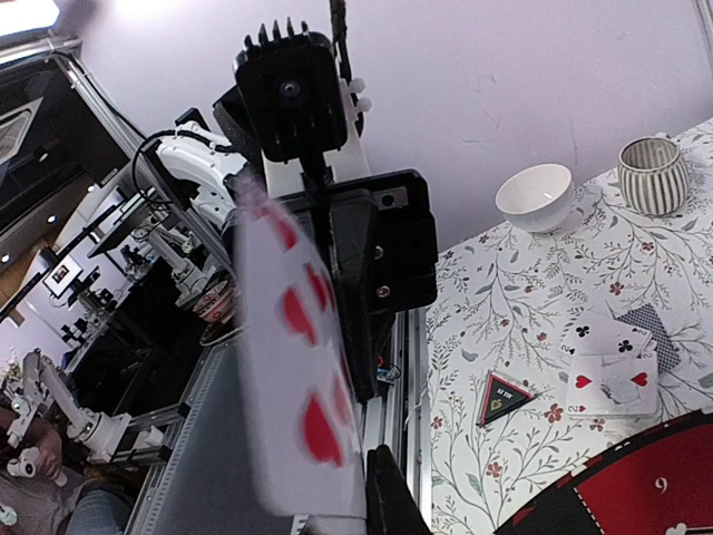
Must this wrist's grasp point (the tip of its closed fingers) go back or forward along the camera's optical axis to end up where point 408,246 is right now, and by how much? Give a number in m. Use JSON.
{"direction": "forward", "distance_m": 0.091}

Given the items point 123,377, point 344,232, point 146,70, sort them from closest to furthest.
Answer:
point 344,232
point 146,70
point 123,377

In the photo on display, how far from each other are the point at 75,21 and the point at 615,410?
98.7cm

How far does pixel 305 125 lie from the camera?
14.4 cm

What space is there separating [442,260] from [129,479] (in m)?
0.919

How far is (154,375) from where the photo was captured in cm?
309.1

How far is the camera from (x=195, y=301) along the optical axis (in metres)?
1.264

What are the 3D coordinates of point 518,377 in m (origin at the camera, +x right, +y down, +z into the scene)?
(0.169, 0.118, 0.365)

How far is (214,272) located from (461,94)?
1048mm

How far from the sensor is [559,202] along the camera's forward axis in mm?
443

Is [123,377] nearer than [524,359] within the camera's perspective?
No

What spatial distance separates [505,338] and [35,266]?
12.655 ft

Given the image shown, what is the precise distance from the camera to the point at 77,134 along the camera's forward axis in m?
0.640

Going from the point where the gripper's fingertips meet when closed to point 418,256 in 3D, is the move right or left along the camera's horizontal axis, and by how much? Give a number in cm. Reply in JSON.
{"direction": "right", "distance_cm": 2.8}

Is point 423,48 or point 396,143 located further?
point 396,143

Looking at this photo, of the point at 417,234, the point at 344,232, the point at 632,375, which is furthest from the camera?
the point at 632,375

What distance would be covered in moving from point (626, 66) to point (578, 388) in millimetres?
530

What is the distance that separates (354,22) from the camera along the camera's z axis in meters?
0.493

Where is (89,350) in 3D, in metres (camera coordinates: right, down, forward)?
(-2.352, 0.747, 2.701)

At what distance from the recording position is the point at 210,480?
0.512m

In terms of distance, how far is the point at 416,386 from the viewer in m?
0.444

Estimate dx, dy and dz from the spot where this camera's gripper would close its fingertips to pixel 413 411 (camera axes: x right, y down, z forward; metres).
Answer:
(0.063, 0.117, 0.323)

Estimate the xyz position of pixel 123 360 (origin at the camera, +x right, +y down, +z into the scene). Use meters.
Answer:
(-2.237, 0.907, 3.068)

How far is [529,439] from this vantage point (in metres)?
0.304

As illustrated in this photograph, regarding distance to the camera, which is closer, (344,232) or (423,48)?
(344,232)

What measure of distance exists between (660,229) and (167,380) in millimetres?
3309

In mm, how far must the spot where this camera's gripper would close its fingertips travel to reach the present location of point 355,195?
114
